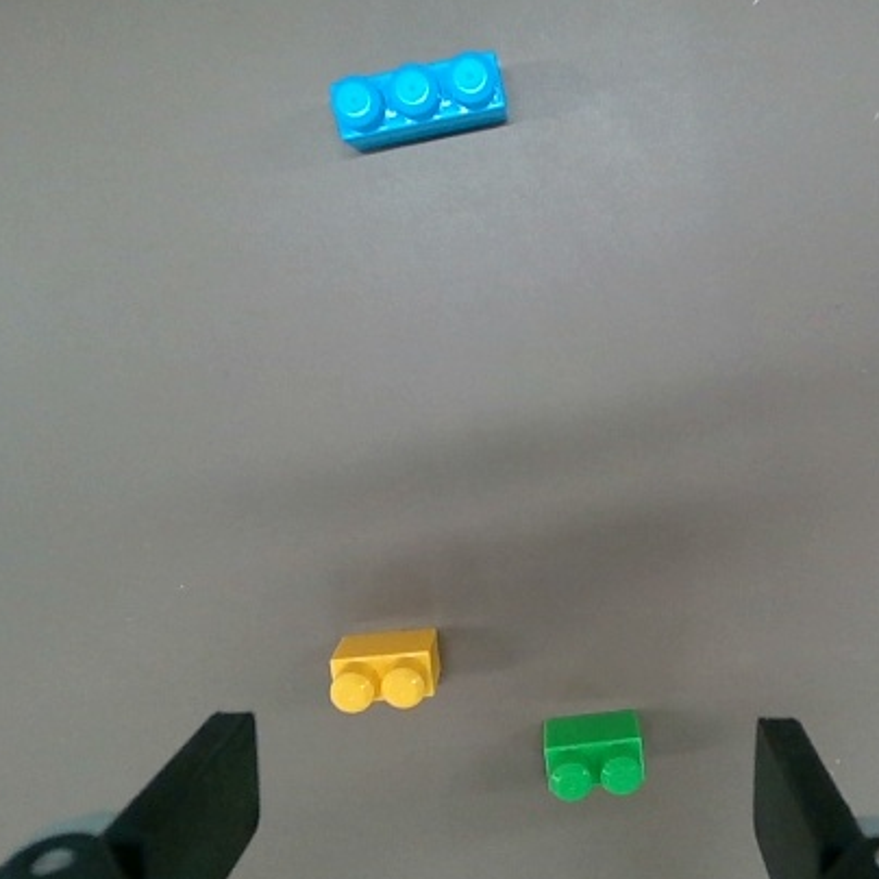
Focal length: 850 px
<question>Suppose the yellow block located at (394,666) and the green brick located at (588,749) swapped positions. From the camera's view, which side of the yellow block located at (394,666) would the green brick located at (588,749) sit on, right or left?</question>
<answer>Left</answer>
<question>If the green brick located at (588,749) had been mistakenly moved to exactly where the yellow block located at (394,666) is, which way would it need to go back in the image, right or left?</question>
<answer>Right</answer>
